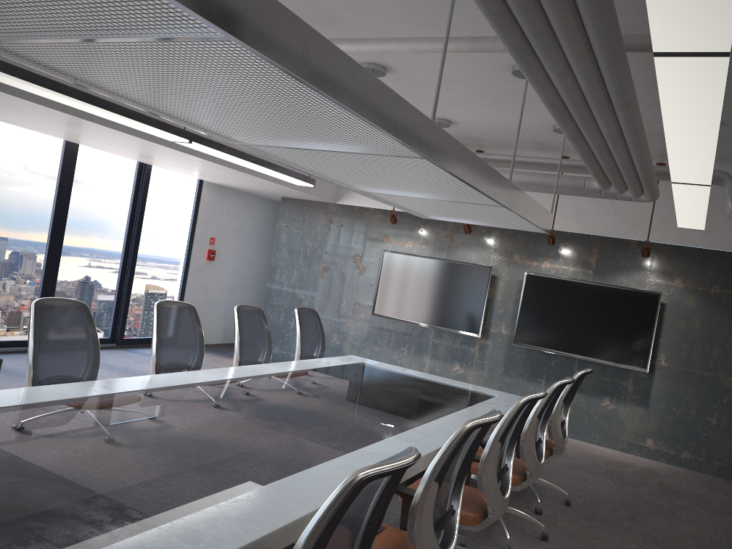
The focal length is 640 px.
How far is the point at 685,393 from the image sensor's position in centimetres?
744

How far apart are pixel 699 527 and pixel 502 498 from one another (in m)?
2.90

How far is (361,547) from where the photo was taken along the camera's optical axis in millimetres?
2074

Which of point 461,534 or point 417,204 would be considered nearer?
point 461,534

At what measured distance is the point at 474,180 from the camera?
4088 millimetres

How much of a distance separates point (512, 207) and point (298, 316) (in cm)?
242

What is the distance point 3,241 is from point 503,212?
556 cm

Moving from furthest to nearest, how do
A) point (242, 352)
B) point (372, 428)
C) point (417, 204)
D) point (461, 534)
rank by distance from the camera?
point (417, 204), point (242, 352), point (461, 534), point (372, 428)

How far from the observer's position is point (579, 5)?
97.9 inches

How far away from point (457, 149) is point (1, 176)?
5.68 metres

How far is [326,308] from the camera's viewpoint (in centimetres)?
966

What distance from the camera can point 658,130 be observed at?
5893 millimetres

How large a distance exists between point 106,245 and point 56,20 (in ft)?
22.3

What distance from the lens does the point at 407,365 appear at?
901 centimetres

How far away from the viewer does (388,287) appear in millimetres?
9087

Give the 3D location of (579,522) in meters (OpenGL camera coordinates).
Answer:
(1.65, -1.92, -4.98)

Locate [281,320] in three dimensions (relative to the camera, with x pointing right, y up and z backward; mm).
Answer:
(-1309, -722, -10006)

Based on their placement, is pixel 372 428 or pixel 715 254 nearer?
pixel 372 428

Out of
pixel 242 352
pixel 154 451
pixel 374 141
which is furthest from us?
pixel 242 352

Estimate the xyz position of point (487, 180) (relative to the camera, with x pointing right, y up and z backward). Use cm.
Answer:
(82, 63, -434)

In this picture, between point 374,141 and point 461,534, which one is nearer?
point 374,141

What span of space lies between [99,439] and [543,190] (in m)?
5.37

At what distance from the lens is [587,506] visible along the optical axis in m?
5.40
